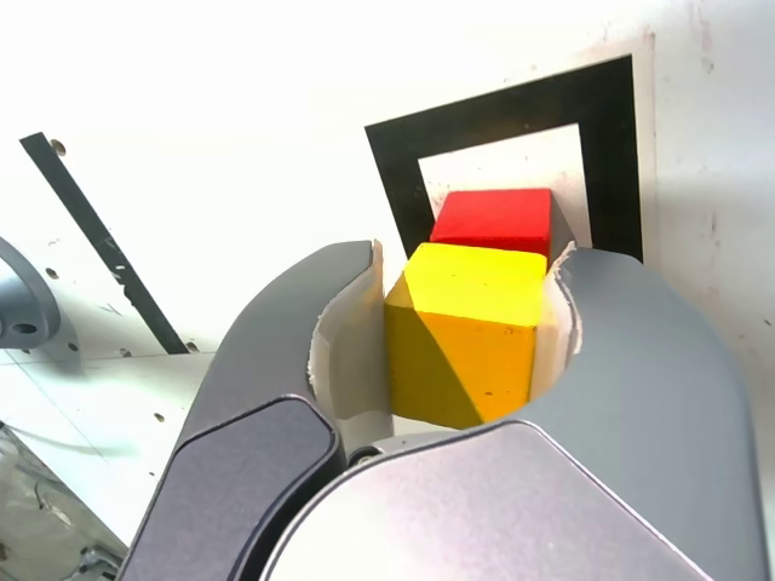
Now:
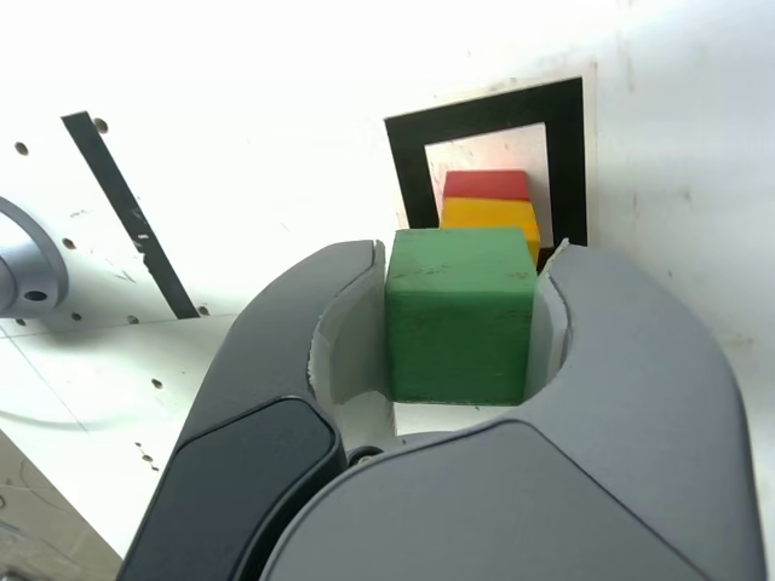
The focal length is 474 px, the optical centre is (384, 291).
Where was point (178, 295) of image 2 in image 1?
[165, 330]
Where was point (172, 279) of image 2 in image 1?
[156, 312]
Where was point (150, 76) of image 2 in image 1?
[97, 89]
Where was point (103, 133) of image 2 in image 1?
[62, 155]
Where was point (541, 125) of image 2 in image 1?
[573, 127]
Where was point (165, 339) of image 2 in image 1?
[159, 373]
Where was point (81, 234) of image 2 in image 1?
[61, 263]
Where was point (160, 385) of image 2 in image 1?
[162, 418]
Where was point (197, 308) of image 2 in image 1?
[186, 343]
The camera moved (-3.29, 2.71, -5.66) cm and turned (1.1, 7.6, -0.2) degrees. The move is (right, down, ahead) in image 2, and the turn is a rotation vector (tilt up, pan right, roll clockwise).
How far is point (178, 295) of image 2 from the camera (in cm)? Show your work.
Match in image 1: (165, 330)
Lens distortion: small
With the camera's turn undone = (165, 330) rotated by (-1.1, -7.6, 0.2) degrees = (83, 342)
Parallax in x = 83 − 178 = -95 px
Pixels from centre = 83 − 384 = -301 px
Depth = (focal length × move right − pixels from centre × move ahead) ÷ parallax = (474 × (-3.29) − (-301) × (-5.66)) ÷ (-95) = (-1559.46 − 1703.66) ÷ (-95) = -3263.12 ÷ (-95) = 34.3 cm
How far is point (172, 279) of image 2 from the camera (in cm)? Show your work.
Match in image 1: (156, 312)
Lens distortion: small
With the camera's turn undone = (156, 312) rotated by (-1.1, -7.6, 0.2) degrees = (72, 322)
Parallax in x = 72 − 172 = -100 px
Pixels from centre = 72 − 384 = -312 px
Depth = (focal length × move right − pixels from centre × move ahead) ÷ parallax = (474 × (-3.29) − (-312) × (-5.66)) ÷ (-100) = (-1559.46 − 1765.92) ÷ (-100) = -3325.38 ÷ (-100) = 33.3 cm
